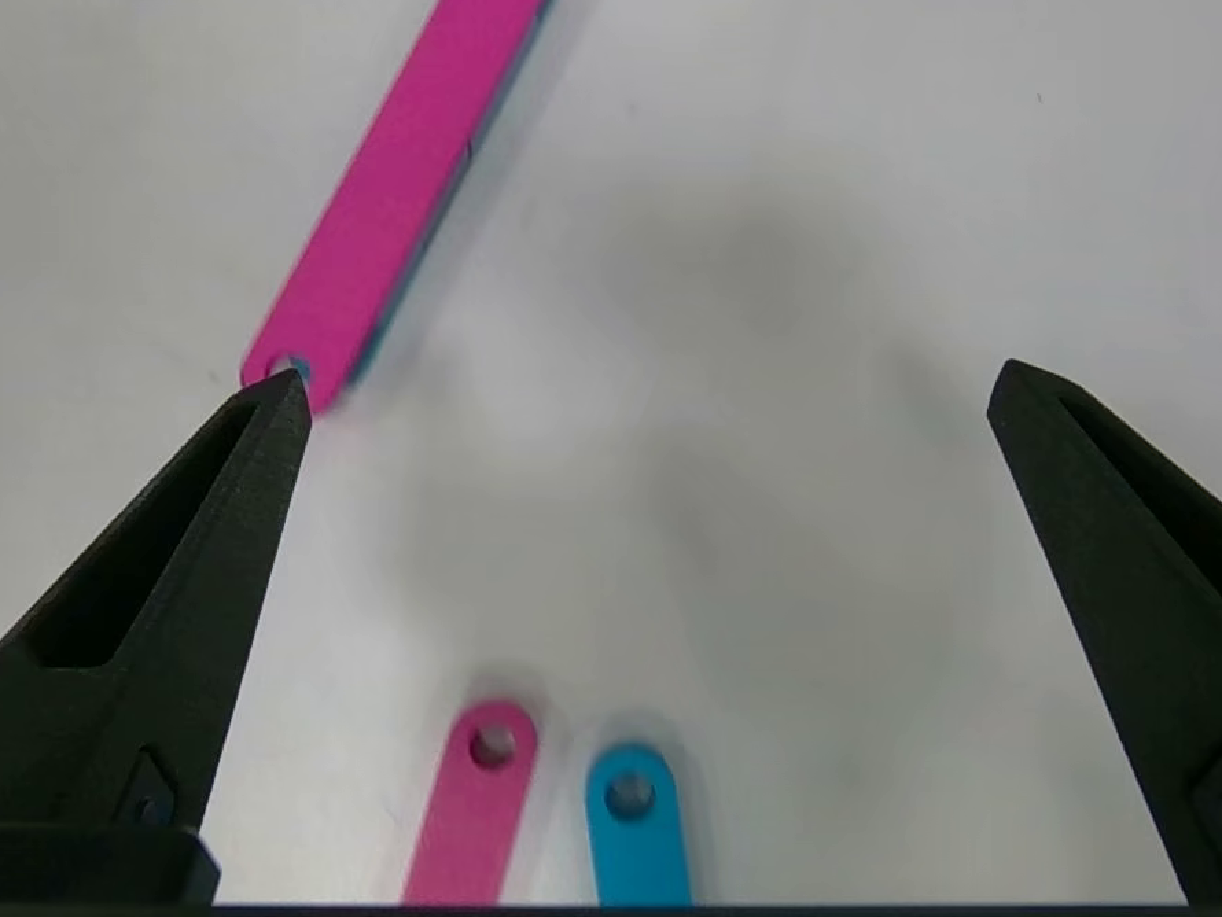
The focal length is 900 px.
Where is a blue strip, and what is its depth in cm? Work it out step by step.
Pixel: (632, 822)
Edges: (590, 834), (679, 822)
Apparent size = √((679 - 590)² + (834 - 822)²) = 90 px
Physical size ≈ 1.7 cm
Distance from the camera = focal length × physical size / apparent size = 900 × 1.7 / 90 = 17.0 cm
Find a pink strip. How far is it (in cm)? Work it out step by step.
Pixel: (332, 301)
Edges: (367, 134), (449, 179)
Apparent size = √((449 - 367)² + (179 - 134)²) = 94 px
Physical size ≈ 2.0 cm
Distance from the camera = focal length × physical size / apparent size = 900 × 2.0 / 94 = 19.1 cm
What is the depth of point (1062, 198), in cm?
20.1
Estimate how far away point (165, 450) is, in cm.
18.7
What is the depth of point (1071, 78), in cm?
20.6
